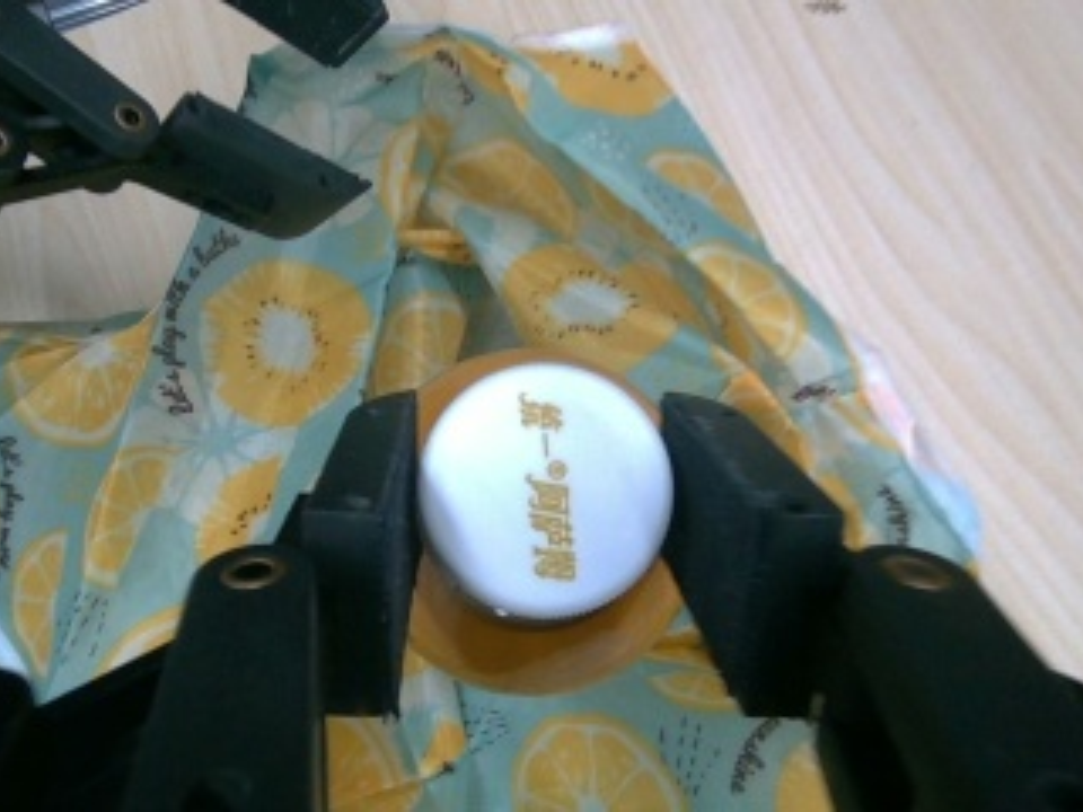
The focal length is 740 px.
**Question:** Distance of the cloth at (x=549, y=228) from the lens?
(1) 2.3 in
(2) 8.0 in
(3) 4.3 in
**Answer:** 2

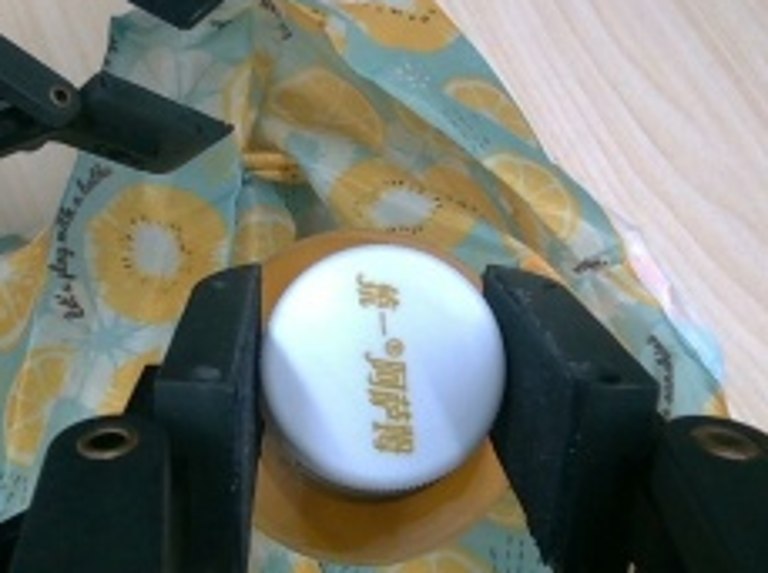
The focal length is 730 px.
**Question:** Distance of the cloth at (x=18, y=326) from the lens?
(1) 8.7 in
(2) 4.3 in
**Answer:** 1

